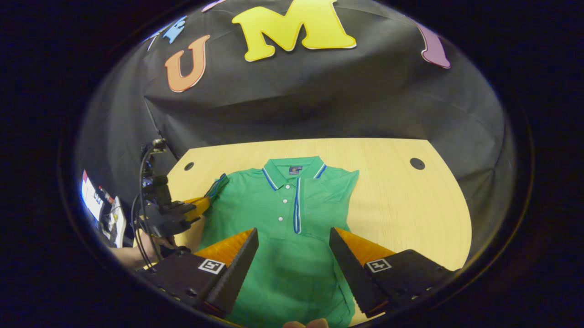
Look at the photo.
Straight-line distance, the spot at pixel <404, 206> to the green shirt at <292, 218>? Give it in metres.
around 0.256 meters

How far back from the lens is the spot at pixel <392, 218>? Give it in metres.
around 0.236 meters

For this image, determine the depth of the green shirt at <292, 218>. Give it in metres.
around 0.279 meters

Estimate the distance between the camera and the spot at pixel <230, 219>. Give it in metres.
around 0.292 meters

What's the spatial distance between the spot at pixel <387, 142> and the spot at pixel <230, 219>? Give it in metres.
around 0.533 meters

